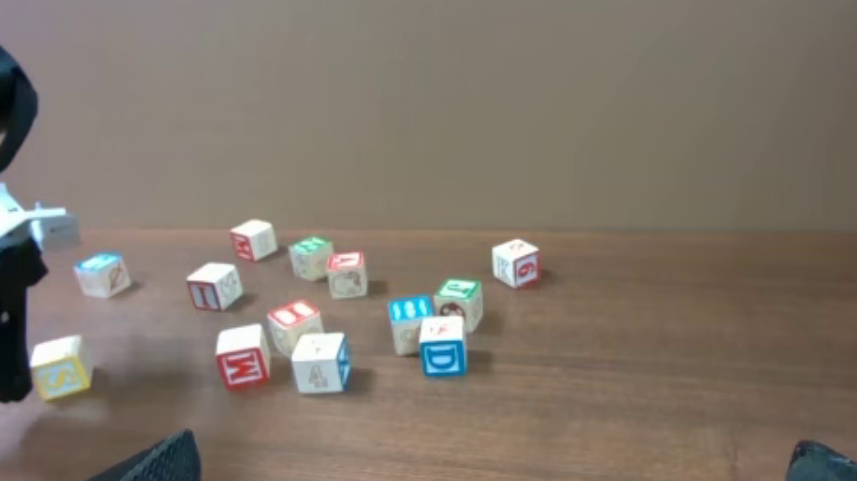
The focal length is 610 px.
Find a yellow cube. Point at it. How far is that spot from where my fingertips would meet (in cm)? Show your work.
Where the fingertips would meet: at (490, 469), depth ≈ 9.5 cm
Yellow cube: at (60, 367), depth ≈ 41.7 cm
Ahead = object depth - fingertip depth = 41.7 - 9.5 = 32.2 cm
Right of the fingertips ≈ -29.9 cm
Down from the fingertips ≈ 4.9 cm
Distance = sqrt(ahead^2 + right^2 + down^2) = sqrt(32.2^2 + (-29.9)^2 + 4.9^2) = 44.2 cm
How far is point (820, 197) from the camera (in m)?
0.583
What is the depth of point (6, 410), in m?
0.413
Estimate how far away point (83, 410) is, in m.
0.408
